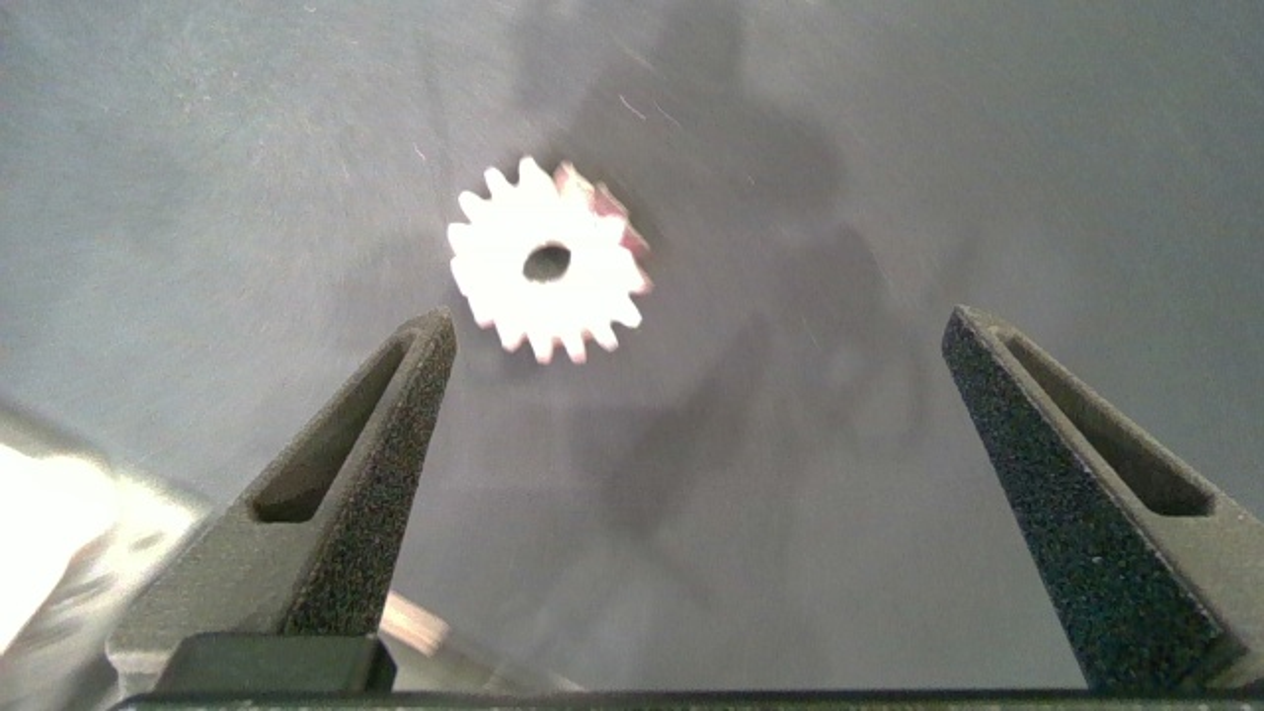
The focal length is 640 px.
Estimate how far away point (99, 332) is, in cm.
21.0
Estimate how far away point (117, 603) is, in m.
0.268
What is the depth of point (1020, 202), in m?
0.186
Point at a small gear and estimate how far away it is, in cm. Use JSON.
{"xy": [550, 277], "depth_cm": 17.2}
